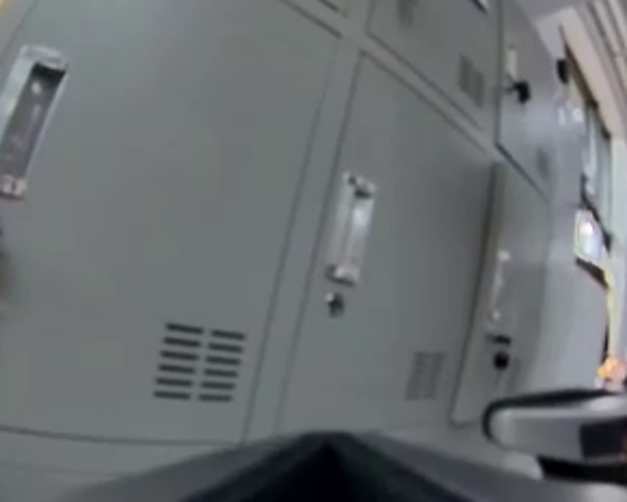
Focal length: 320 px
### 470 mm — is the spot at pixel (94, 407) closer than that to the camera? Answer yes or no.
Yes

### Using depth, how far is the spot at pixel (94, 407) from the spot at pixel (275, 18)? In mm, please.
The distance is about 361 mm.

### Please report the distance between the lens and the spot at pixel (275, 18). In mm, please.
It's roughly 271 mm from the lens.

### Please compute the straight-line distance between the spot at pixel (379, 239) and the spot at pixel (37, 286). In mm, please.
approx 302 mm

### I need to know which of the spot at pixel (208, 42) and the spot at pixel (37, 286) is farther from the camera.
Looks like the spot at pixel (208, 42).

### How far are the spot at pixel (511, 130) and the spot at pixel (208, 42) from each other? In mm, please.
~512 mm

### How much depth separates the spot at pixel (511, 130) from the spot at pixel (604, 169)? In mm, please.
Roughly 3220 mm farther from the camera.

